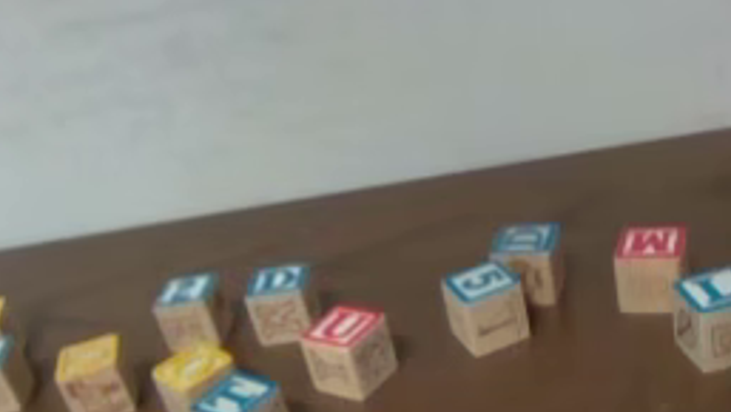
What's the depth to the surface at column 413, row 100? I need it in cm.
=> Approximately 61.5 cm.
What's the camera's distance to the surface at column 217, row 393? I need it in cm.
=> 39.5 cm or so.
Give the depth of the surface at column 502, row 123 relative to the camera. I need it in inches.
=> Around 24.2 in.
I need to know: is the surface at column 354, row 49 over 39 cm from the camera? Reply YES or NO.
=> YES
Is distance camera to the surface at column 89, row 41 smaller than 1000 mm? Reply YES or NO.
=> YES
